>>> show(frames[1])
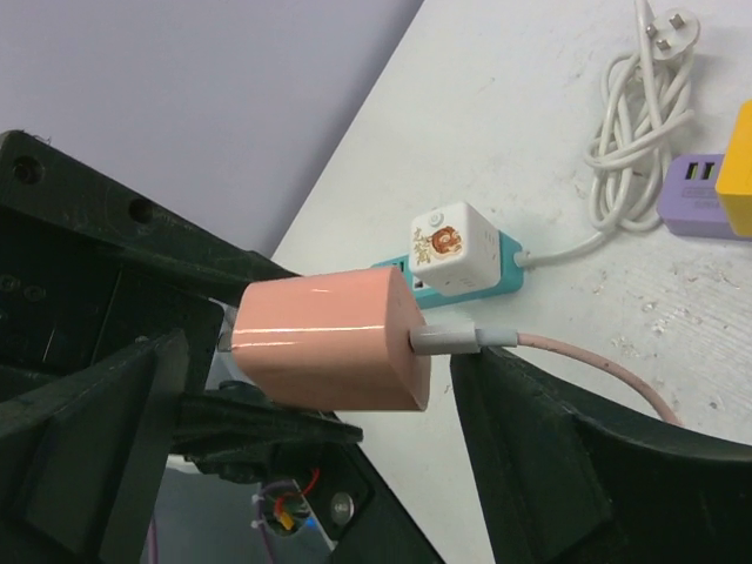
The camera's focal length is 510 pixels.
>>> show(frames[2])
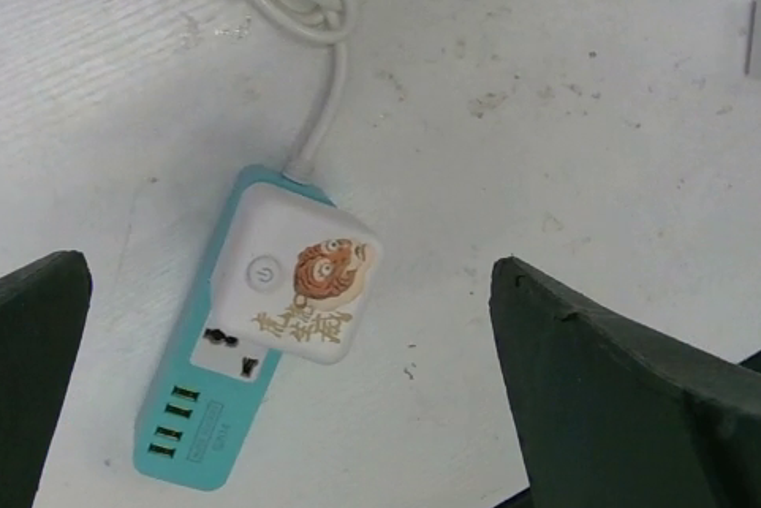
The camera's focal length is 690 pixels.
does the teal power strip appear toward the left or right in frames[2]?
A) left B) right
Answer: A) left
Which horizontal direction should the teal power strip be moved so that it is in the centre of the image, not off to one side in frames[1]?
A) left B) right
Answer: A) left
